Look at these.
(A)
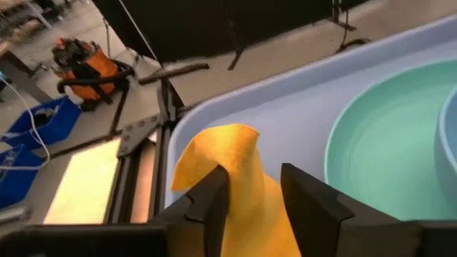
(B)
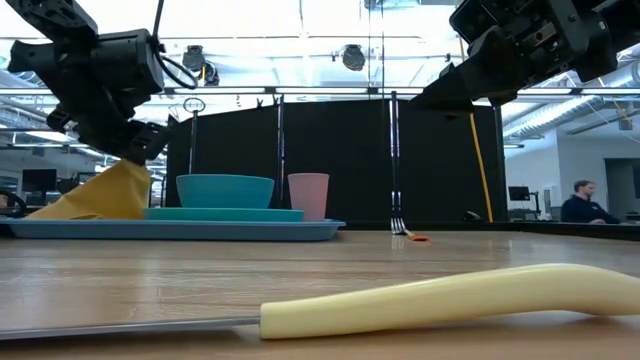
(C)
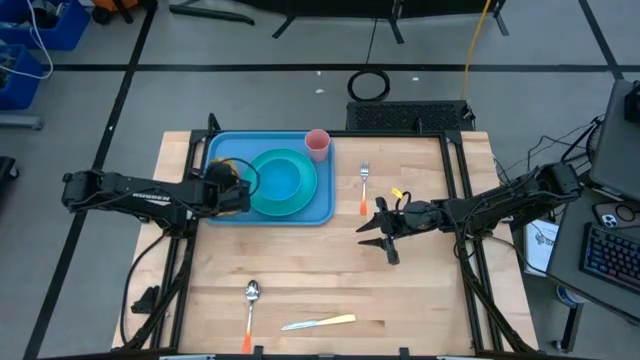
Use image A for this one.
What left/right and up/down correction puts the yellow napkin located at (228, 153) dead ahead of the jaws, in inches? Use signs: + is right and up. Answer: [-0.4, 0.4]
